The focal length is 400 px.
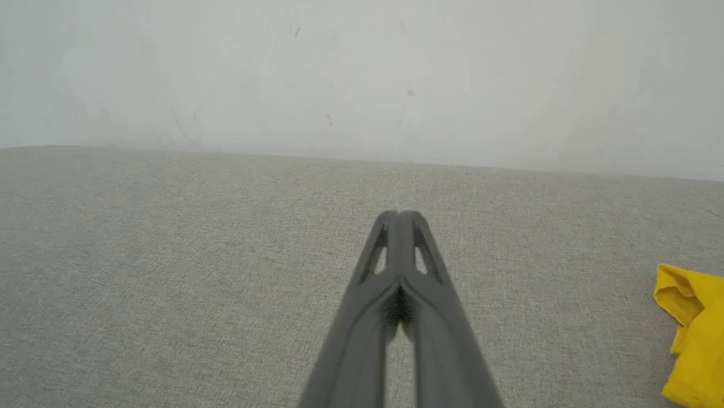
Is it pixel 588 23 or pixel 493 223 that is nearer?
pixel 493 223

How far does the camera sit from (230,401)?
239 millimetres

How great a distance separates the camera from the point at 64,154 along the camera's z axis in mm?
559

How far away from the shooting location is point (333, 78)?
1.880 ft

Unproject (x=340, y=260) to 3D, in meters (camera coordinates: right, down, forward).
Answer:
(-0.016, 0.044, 0.322)

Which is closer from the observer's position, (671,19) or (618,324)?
(618,324)

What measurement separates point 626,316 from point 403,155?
411 millimetres

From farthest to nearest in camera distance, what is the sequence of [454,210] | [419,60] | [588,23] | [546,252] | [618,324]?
[419,60] → [588,23] → [454,210] → [546,252] → [618,324]

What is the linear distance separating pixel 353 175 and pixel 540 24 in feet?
0.970

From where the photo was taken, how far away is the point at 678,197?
1.232 feet

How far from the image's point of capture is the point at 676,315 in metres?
0.251

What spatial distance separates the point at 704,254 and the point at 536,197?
0.143m

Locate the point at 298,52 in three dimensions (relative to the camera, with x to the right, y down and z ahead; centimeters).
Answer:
(-9.0, -21.4, 56.2)

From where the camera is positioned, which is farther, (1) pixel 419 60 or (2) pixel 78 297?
(1) pixel 419 60

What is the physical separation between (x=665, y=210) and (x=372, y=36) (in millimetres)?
396

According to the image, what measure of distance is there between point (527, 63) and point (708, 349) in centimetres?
38.9

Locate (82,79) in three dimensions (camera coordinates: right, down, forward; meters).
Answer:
(-0.469, -0.210, 0.696)

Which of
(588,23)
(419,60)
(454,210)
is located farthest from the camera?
(419,60)

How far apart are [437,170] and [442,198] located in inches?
2.47

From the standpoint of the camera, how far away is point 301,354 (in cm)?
25.6

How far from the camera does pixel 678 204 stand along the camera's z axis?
0.364 metres

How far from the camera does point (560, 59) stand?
473 millimetres

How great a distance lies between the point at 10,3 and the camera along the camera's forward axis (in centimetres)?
63.9
